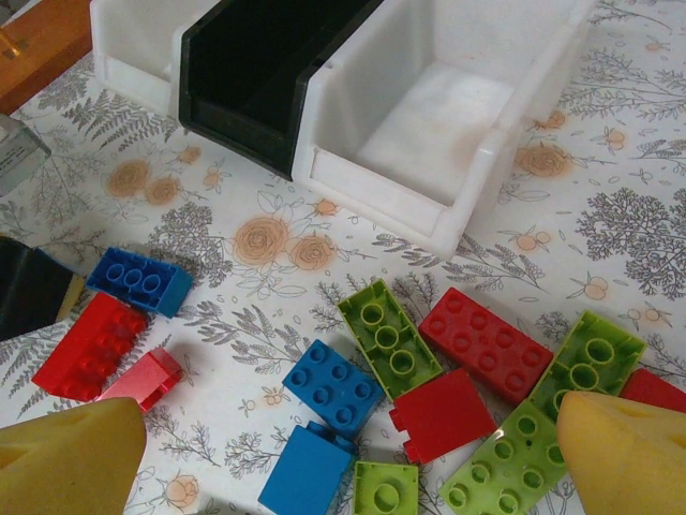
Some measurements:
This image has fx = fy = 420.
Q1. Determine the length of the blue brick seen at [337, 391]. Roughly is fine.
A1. 5 centimeters

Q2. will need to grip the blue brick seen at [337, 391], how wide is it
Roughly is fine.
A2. 3 centimeters

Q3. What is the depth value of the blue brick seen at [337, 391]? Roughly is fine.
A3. 22 centimeters

